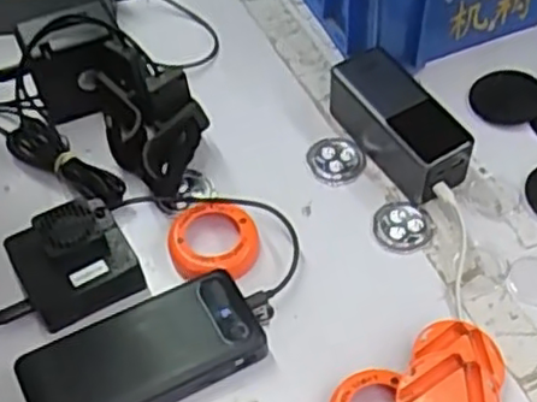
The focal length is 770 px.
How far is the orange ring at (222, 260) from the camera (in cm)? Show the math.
Edges: (167, 241), (260, 241)
Physical span ≈ 7.1 cm
Span in the image = 260 - 167 = 93 px
Distance = focal length · physical span / span in the image = 770 · 7.1 / 93 = 58.8 cm
